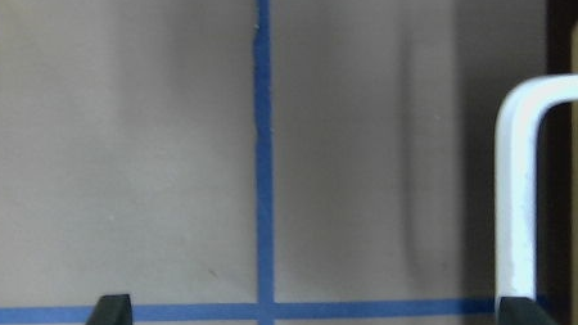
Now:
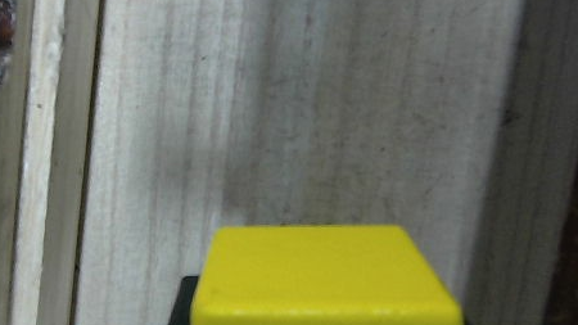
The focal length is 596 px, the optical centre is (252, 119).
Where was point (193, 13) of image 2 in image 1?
out of view
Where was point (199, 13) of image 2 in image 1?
out of view
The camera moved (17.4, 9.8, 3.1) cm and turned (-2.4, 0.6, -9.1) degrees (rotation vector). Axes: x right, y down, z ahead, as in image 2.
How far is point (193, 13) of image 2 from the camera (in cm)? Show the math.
Match in image 1: out of view, so can't triangulate
Depth by eye ≈ 20.3 cm
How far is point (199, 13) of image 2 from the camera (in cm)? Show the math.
Match in image 1: out of view, so can't triangulate
Depth by eye ≈ 20.3 cm
